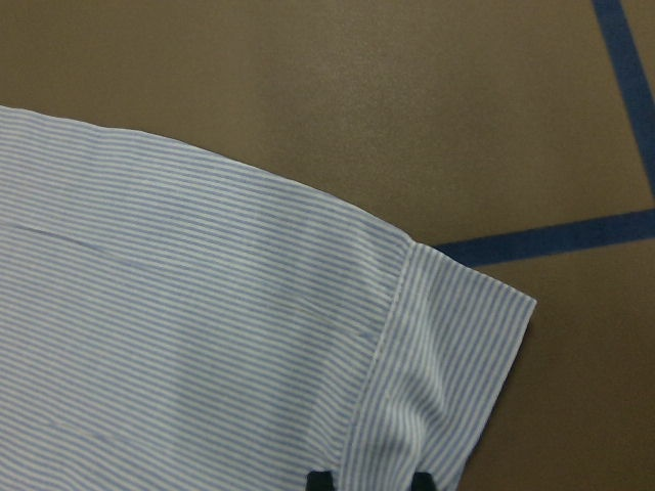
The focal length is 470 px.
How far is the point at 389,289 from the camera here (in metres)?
0.17

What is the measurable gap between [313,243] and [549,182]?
8.7cm

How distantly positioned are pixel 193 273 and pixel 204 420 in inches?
2.11

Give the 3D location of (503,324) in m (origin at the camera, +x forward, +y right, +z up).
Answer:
(0.158, 0.058, -0.027)

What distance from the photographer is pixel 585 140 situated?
16.9cm

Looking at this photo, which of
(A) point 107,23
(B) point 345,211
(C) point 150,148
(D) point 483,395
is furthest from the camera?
(A) point 107,23

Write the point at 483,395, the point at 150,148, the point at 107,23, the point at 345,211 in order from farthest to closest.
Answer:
the point at 107,23 > the point at 150,148 > the point at 345,211 > the point at 483,395

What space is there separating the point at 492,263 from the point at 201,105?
13.3 cm

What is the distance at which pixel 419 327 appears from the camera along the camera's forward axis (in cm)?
16.0

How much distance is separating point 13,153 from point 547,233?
22.3 centimetres

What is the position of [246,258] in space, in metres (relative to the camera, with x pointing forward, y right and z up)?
(0.180, -0.031, -0.005)

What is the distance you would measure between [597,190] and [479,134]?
45 millimetres

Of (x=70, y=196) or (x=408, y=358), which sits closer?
(x=408, y=358)

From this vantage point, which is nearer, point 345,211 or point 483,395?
point 483,395

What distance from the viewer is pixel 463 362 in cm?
15.9

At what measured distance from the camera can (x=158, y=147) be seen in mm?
197

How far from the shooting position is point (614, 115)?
169 millimetres

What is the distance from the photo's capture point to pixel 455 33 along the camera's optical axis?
0.19 meters

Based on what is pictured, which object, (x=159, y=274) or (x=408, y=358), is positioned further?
(x=159, y=274)

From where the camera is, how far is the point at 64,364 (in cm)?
18.3

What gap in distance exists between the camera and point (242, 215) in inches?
7.22

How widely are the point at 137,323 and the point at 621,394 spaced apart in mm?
170

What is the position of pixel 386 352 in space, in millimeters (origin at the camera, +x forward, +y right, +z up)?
(159, 19, -37)
